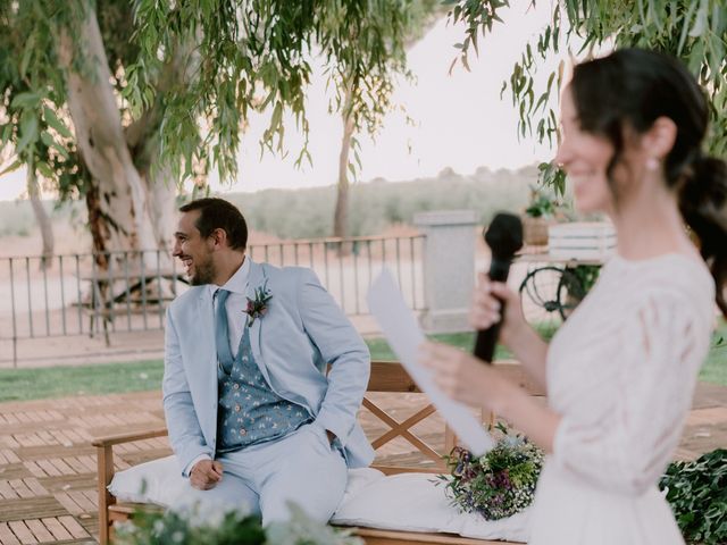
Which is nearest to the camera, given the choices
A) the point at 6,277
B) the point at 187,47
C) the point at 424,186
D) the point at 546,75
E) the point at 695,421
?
the point at 546,75

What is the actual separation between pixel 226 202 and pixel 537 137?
131 cm

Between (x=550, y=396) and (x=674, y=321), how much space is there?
10.5 inches

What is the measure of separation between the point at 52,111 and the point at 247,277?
1.18 m

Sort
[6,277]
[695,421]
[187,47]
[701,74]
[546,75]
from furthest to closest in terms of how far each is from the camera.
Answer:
[6,277] > [187,47] > [695,421] > [546,75] > [701,74]

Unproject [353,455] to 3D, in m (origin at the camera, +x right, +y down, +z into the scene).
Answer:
(-0.04, 0.71, 4.48)

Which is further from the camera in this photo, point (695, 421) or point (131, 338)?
point (131, 338)

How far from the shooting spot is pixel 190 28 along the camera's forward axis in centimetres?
517

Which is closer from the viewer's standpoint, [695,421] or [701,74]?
[701,74]

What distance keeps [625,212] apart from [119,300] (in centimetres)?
1322

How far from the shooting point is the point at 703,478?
17.3 ft

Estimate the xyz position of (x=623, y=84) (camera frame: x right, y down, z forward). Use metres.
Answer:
(0.39, -0.28, 1.75)

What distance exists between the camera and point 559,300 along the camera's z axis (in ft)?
44.0

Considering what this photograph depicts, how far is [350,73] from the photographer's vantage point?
21.4 ft

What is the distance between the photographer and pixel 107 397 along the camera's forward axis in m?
10.5

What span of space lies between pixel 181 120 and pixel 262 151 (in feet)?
3.14

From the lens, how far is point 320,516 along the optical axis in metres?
4.07

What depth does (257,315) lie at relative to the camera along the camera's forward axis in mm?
4414

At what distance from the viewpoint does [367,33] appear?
6.94m

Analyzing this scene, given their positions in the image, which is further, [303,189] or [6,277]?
[303,189]

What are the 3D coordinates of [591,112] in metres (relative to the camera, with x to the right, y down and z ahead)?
(0.35, -0.24, 1.77)

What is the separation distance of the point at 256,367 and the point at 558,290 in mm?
9596

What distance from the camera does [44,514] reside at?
6.34 m
